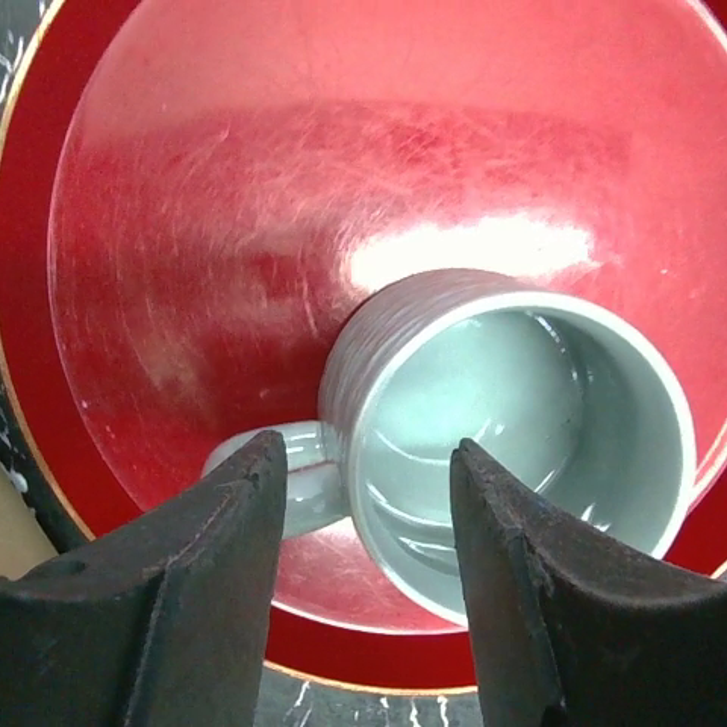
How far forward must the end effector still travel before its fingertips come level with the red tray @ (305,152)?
Along where the gripper points, the separation between its tips and the red tray is 12.8 centimeters.
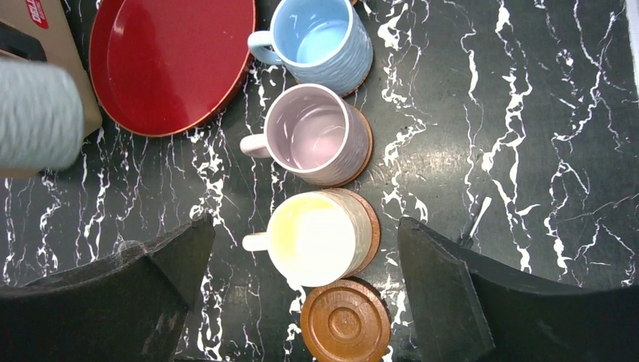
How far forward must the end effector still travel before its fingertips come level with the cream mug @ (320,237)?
Along where the gripper points, the separation between its tips and the cream mug @ (320,237) is 9.8 centimeters.
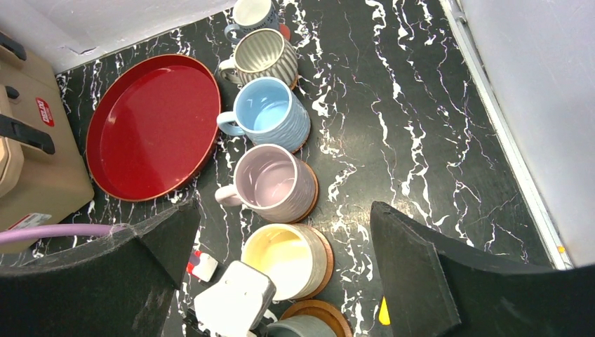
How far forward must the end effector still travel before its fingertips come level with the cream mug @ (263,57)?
Along where the gripper points, the separation between its tips and the cream mug @ (263,57) is 39.0 centimeters.
